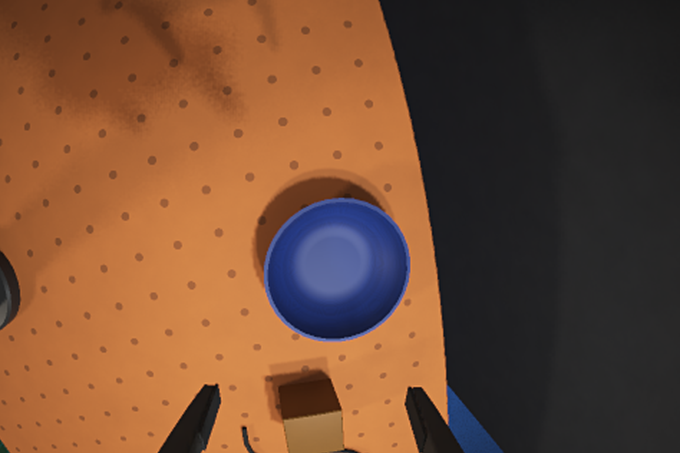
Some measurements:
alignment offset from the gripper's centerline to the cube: left 0 in; down 6 in
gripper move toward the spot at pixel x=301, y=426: left 0 in; down 6 in; forward 6 in
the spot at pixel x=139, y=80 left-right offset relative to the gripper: left 6 in
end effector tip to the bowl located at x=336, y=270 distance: 8 in
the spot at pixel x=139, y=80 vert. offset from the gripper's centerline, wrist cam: up 5 in
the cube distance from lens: 11 in
